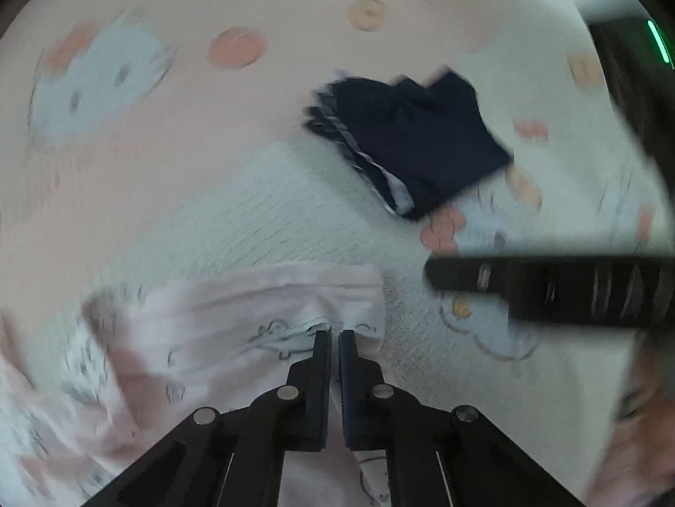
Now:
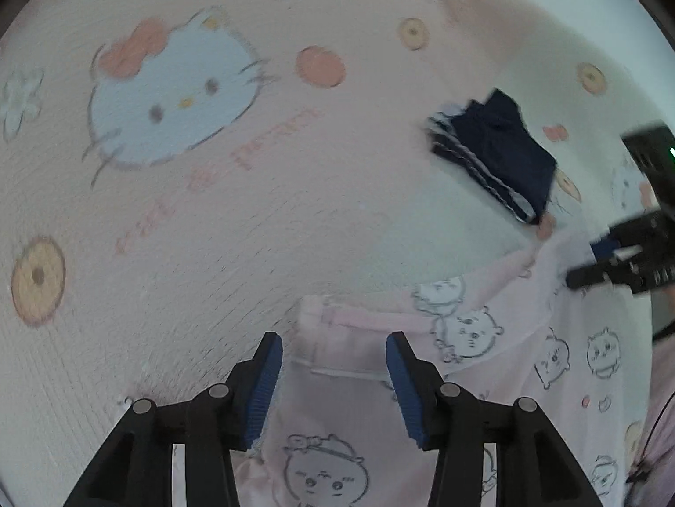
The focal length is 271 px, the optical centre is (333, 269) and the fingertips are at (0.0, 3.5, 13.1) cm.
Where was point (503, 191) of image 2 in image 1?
[373, 172]
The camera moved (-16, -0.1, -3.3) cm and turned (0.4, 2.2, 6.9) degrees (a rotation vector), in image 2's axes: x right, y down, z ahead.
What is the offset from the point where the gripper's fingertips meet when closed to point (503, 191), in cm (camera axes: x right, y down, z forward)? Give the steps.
In image 1: (373, 172)
Lens distortion: too large to triangulate
Depth by eye ≈ 20.7 cm
Right of the camera ≈ 15.6 cm
Down from the camera ≈ -7.1 cm
Offset = (right, down, depth) − fingertips = (15.6, -7.1, 20.7) − (0.0, 3.5, 13.1) = (15.6, -10.6, 7.6) cm
Is that point where the fingertips would close? no
